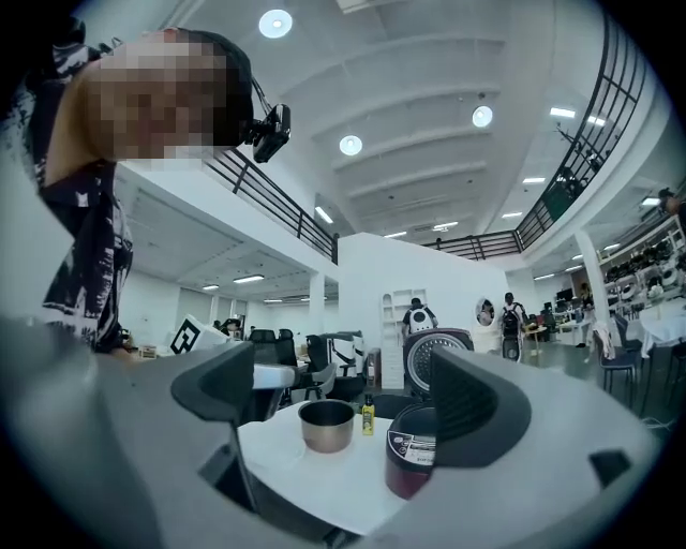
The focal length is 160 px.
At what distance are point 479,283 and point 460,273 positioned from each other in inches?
18.89

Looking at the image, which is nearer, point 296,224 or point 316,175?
point 296,224

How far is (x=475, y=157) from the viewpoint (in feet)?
13.30

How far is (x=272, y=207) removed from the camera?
2798mm

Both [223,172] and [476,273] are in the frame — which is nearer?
[223,172]

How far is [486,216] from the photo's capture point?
5495 mm

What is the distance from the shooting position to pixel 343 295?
4.07 meters

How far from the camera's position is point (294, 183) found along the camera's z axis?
3481mm

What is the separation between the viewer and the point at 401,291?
11.207 ft

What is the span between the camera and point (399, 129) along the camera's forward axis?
3.69 meters

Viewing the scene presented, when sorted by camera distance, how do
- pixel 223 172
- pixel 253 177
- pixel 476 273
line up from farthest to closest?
pixel 476 273 → pixel 253 177 → pixel 223 172

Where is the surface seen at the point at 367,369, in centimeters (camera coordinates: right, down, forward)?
(47.6, 196.0, 283.3)

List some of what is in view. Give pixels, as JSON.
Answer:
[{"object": "pot", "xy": [328, 424]}]

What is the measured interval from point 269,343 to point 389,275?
2.84 m

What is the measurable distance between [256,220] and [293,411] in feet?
7.58

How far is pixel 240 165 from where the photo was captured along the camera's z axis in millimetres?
2064

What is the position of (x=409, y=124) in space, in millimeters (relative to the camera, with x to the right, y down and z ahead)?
(1935, -4144, 3526)

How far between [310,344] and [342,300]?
204.7 cm
